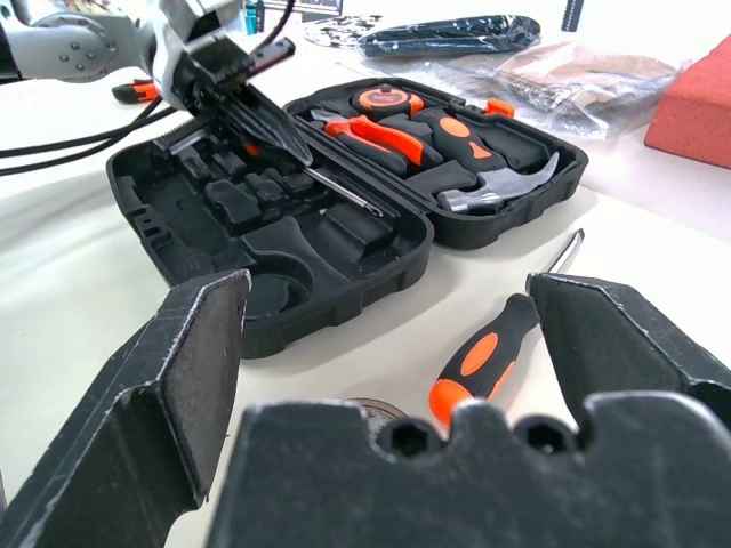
Query: Need depth of the surface at [71, 365] from the camera.
A) 49 cm
B) 23 cm
Result: B
Query: Need to know the nearer one: the surface at [129, 359] or the surface at [491, 192].
A) the surface at [129, 359]
B) the surface at [491, 192]
Result: A
Query: Less than 66 cm between the lens and the surface at [251, 227]?
A) No
B) Yes
Result: B
Query: I need to know: is the surface at [708, 188] nearer the camera than the surface at [519, 354] is?
A) Yes
B) No
Result: B
Query: How far do you reckon the surface at [144, 234] is from the surface at [129, 359]?
A) 6 cm
B) 23 cm
C) 12 cm
Result: B
